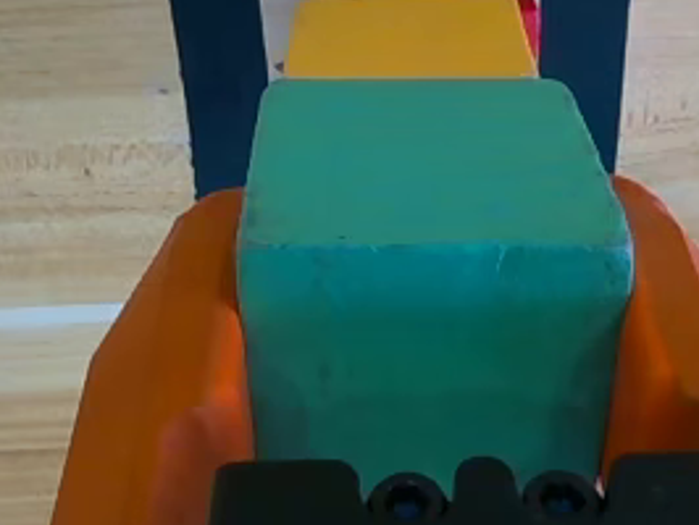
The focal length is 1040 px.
[request] distance from camera to the point at x=463, y=6?
[reply] 169mm
[request] closer one? the point at x=153, y=85 / the point at x=455, y=106
[reply] the point at x=455, y=106
[request] Could you estimate how far the point at x=337, y=368 is from the camera?
[reply] 116mm
